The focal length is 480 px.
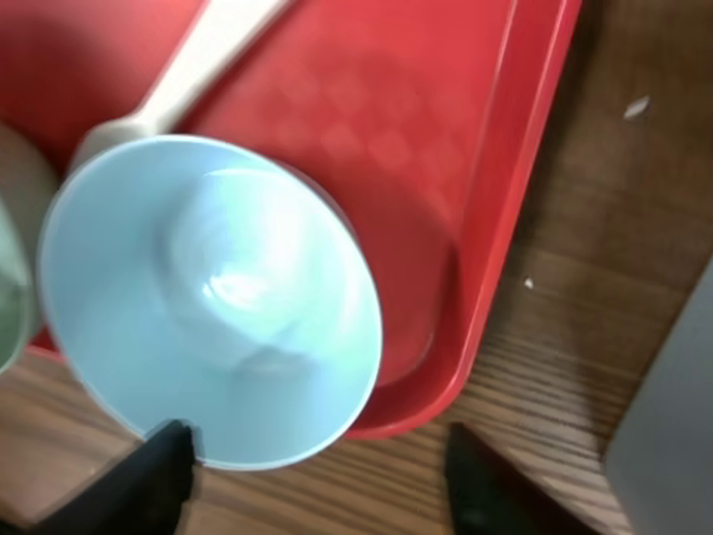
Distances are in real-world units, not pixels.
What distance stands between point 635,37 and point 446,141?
0.202 ft

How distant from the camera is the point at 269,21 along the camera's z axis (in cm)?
16.3

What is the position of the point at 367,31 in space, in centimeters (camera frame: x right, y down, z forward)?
(0.3, -7.8, 15.9)

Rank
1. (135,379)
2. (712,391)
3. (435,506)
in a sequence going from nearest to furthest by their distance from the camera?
(712,391)
(135,379)
(435,506)

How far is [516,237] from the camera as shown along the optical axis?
0.178 m

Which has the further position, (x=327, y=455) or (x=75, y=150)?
(x=327, y=455)

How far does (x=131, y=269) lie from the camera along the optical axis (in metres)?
0.180

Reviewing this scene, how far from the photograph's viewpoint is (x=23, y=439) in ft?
0.865

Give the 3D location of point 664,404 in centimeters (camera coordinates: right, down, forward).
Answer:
(10.4, 4.7, 17.1)

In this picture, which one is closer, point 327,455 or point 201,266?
point 201,266

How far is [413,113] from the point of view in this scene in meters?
0.167

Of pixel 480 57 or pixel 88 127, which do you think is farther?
pixel 88 127

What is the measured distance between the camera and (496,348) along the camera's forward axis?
19.5 cm

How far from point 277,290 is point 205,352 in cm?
4.2

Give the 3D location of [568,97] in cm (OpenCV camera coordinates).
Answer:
(6.7, -5.4, 15.9)

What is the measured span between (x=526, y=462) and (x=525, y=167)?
129mm

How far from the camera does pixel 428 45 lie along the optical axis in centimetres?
15.8

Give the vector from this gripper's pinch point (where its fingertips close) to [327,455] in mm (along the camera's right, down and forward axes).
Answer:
(-6, 54, 133)

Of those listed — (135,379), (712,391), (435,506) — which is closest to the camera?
(712,391)

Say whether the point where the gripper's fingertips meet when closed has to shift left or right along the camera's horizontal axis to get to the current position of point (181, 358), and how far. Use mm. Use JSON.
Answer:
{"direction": "left", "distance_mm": 61}

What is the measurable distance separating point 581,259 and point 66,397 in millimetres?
256

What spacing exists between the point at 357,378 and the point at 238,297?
0.058 m

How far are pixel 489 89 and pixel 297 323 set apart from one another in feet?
0.348

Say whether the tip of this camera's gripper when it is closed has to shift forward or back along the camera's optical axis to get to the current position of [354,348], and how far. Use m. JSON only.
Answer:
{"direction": "forward", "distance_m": 0.079}

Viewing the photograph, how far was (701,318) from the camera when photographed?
0.163m

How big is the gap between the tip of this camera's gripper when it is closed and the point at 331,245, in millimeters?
91

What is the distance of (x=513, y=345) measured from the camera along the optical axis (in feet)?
0.633
